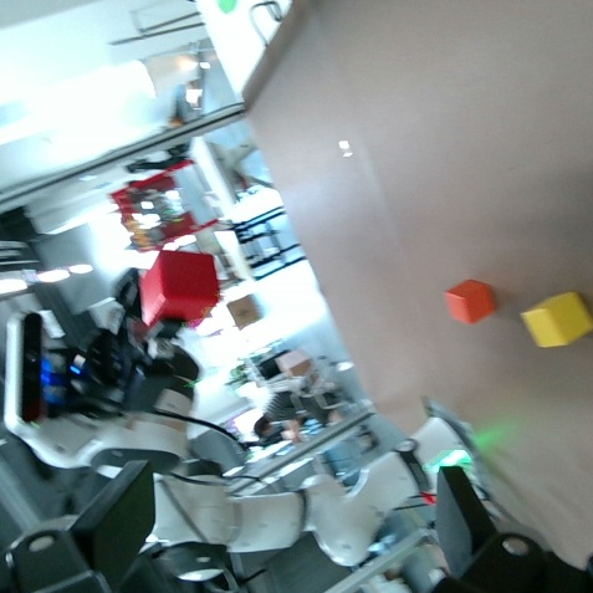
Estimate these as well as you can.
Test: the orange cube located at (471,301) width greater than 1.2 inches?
yes
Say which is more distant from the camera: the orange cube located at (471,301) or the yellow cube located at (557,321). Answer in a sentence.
The orange cube sits farther back.
